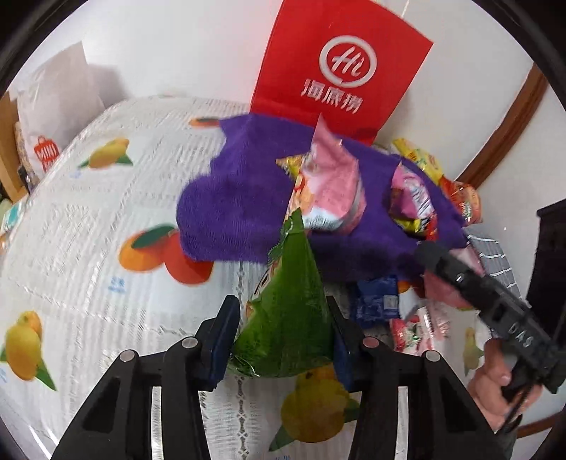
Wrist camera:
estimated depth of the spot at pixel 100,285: 12.4 cm
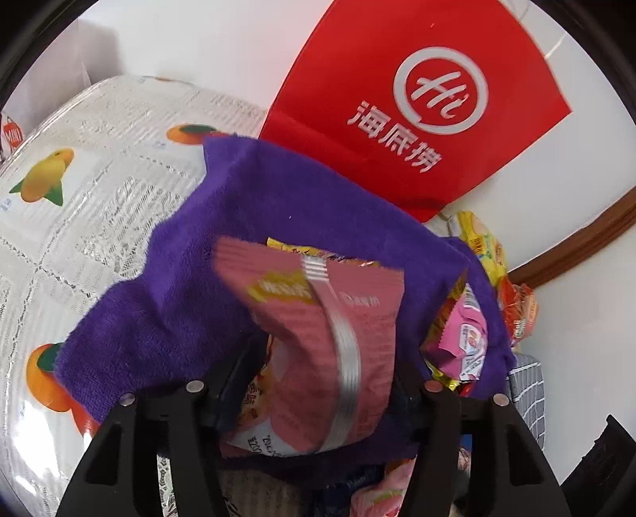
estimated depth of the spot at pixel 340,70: 14.1 cm
